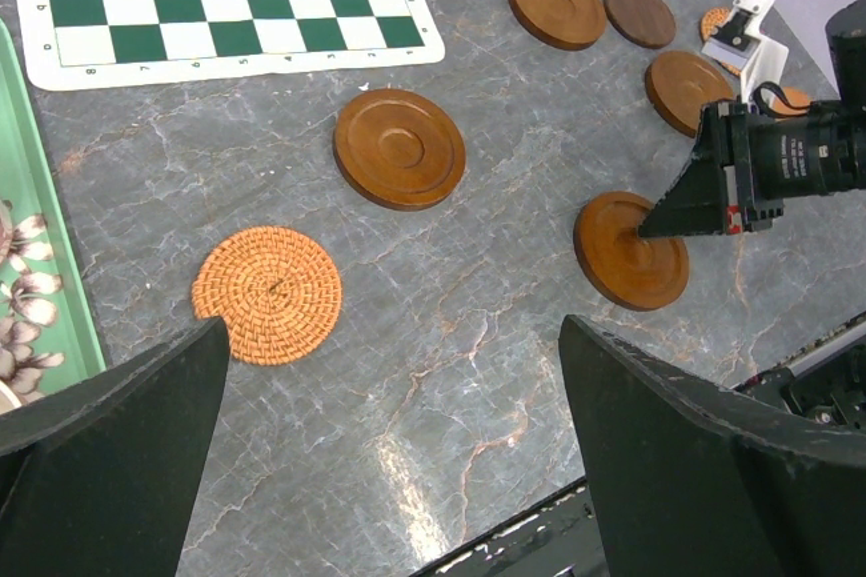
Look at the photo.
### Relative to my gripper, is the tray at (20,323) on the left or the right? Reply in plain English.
To grasp the tray at (20,323), the jaws have to slide left.

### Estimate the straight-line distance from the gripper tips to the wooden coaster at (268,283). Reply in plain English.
From the end effector fingertips to the wooden coaster at (268,283) it is 258 mm.

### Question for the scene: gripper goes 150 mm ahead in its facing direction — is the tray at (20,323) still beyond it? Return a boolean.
False

